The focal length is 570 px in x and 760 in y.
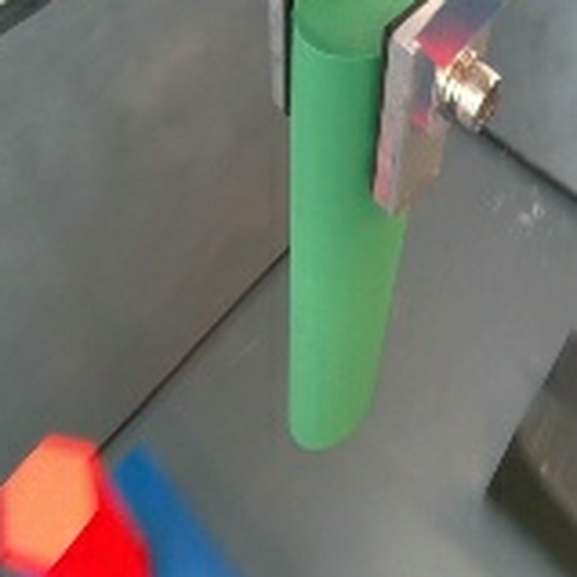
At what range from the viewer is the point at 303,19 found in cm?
12.4

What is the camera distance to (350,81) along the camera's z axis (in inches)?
4.73

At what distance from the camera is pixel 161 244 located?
0.425 m

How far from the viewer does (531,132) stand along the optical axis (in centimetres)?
50.6

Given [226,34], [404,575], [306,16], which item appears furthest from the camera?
[226,34]

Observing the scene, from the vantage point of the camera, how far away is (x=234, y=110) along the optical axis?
44.9 cm

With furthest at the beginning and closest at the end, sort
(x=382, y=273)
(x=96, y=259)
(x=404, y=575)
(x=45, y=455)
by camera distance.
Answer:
1. (x=96, y=259)
2. (x=404, y=575)
3. (x=45, y=455)
4. (x=382, y=273)

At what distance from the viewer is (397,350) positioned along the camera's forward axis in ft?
1.448

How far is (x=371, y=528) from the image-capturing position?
0.383 meters

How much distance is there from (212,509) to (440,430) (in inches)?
6.54

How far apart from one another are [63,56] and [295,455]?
0.857 feet

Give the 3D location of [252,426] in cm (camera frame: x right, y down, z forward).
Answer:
(-2.6, 7.4, 41.8)

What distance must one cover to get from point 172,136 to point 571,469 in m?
0.336

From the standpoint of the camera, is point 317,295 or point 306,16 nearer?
point 306,16

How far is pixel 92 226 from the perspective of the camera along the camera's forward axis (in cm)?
40.1

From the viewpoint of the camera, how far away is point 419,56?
10.3 centimetres

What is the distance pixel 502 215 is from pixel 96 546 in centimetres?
38.9

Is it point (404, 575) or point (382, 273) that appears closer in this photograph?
point (382, 273)

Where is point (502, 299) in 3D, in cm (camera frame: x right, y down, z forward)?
(17.5, 0.7, 45.7)

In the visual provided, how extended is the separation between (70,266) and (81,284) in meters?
0.012

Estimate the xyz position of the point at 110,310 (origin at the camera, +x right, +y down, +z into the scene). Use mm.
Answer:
(-125, 11, 409)

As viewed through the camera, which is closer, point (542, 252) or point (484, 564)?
point (484, 564)

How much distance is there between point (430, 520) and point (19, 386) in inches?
10.98
